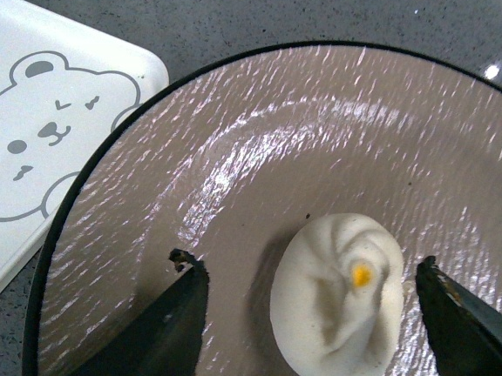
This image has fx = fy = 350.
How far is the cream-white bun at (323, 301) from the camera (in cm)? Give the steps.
True size: about 4.3 cm
Edges: (270, 300), (402, 303)
Size in the image = sqrt((402 - 270)^2 + (303 - 300)^2) = 132 px
Distance from the camera = focal length * true size / size in the image = 350 * 4.3 / 132 = 11.4 cm
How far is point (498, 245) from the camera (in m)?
0.143
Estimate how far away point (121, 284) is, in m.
0.120
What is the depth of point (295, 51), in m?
0.162
